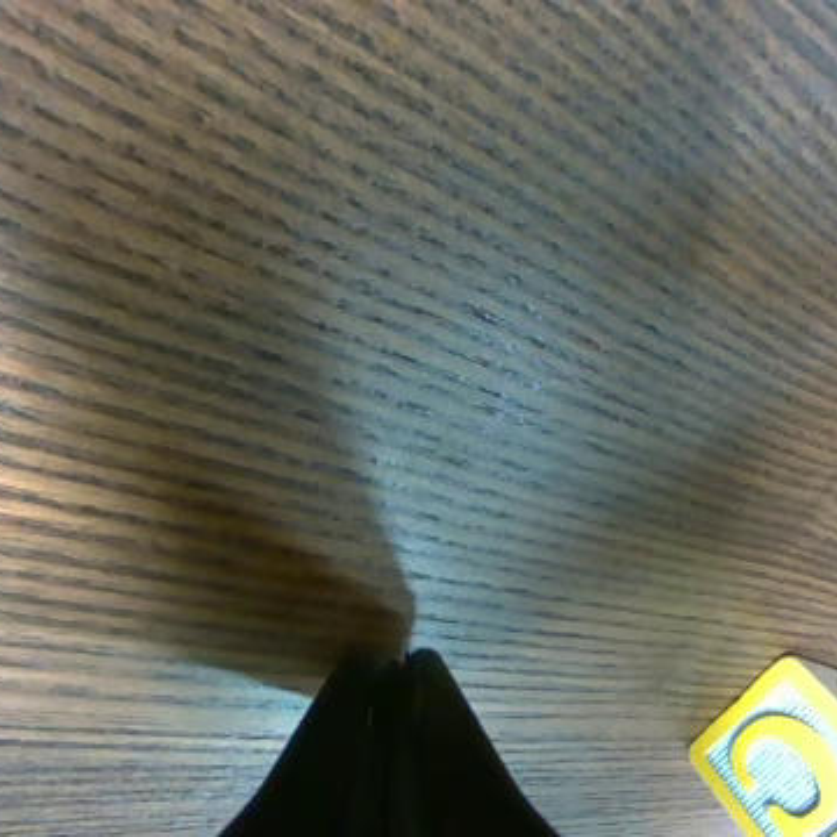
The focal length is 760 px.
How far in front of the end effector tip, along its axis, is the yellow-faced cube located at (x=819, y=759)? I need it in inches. 0.8 in
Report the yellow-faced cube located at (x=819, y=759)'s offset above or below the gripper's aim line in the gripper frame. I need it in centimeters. 3.7 cm down
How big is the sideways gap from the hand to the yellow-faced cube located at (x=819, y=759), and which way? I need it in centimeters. 7.4 cm right
